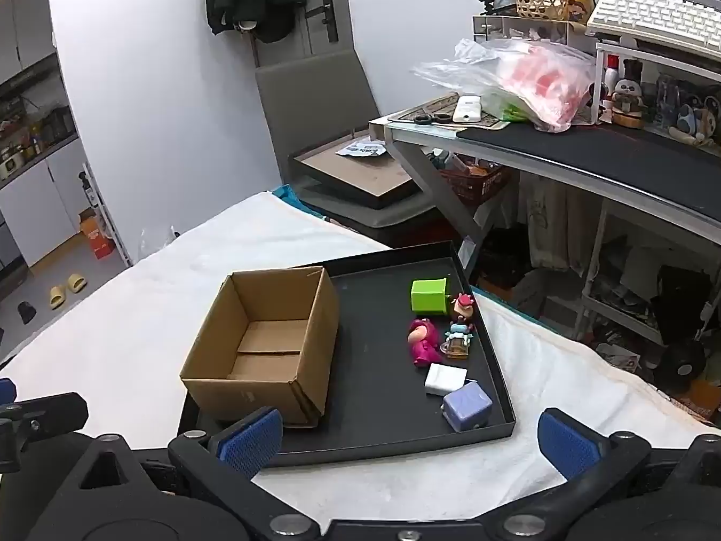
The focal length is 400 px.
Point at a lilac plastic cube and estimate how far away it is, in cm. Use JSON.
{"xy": [467, 408], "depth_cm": 42.2}
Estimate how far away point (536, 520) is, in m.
0.06
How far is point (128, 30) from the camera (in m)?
1.03
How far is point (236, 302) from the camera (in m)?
0.56
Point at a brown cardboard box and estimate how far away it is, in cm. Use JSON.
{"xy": [265, 340], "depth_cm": 56.6}
